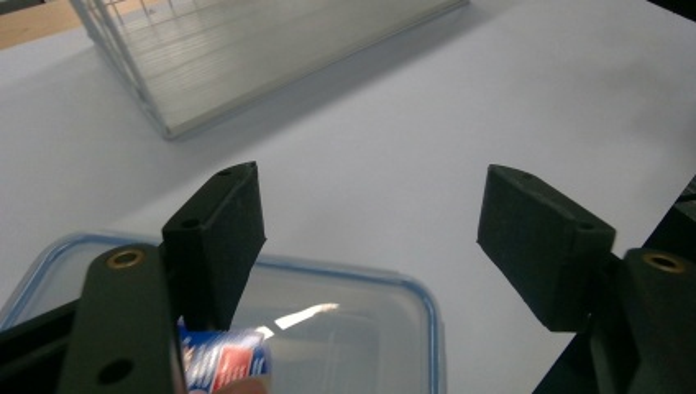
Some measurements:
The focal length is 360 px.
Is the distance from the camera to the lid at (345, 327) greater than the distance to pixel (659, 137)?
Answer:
no
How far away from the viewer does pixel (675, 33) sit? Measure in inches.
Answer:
17.4 inches
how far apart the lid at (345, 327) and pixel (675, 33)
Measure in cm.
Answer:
54.6 centimeters
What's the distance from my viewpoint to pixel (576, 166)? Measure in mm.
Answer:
312 millimeters
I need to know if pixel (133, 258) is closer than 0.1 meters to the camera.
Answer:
yes
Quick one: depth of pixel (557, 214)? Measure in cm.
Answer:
7.8 centimeters
